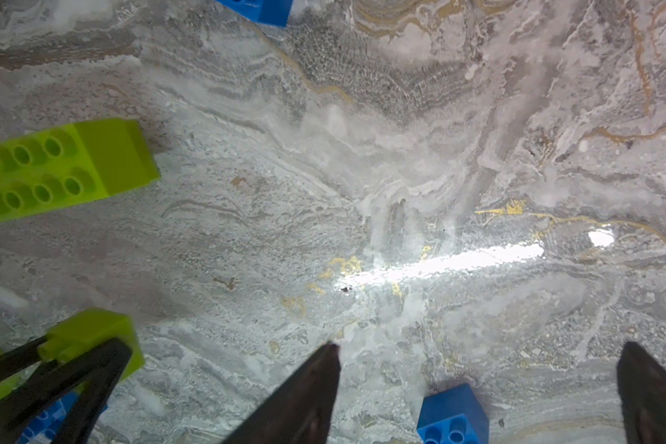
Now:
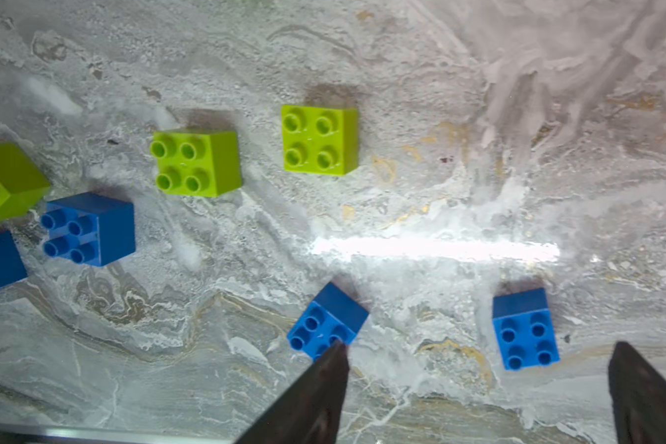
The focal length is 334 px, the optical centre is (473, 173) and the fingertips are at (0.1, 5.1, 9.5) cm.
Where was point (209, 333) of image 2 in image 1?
out of view
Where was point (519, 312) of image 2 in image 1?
[439, 419]
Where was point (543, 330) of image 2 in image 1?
[461, 436]
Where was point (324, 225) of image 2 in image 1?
[257, 361]
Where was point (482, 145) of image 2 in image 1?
[375, 271]
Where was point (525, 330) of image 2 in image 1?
[446, 437]
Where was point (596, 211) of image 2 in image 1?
[495, 310]
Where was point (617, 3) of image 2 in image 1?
[461, 125]
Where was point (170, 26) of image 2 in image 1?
[78, 221]
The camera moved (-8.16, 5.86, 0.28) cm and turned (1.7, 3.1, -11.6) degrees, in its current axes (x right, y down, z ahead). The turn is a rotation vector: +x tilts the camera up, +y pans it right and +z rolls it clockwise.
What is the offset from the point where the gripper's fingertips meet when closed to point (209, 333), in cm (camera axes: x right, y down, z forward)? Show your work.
Same point in image 1: out of view, so can't triangulate
Depth by eye ~ 22.4 cm
Right of the camera ~ -17.8 cm
Down from the camera ~ 10.1 cm
Offset = (right, down, depth) - fingertips = (-17.8, 10.1, 22.4) - (0.1, 5.1, 9.5) = (-17.9, 5.0, 12.9) cm
Between the fingers? no
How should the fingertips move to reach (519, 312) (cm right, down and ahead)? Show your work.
Same point in image 1: (439, 419)
Lens distortion: small
Corrected for the turn = (439, 419) rotated by (-1.7, -3.1, 11.6) degrees = (368, 423)
Parallax in x = 368 - 519 = -151 px
Pixels from centre = 368 - 473 = -105 px
Depth = (focal length * move right - pixels from centre * move ahead) / parallax = (334 * (-8.16) - (-105) * 0.28) / (-151) = (-2725.44 - (-29.4)) / (-151) = -2696.04 / (-151) = 17.9 cm
Right of the camera ~ 2.5 cm
Down from the camera ~ 7.0 cm
Offset = (right, down, depth) - fingertips = (2.5, 7.0, 17.9) - (0.1, 5.1, 9.5) = (2.4, 1.9, 8.4) cm
Between the fingers? no
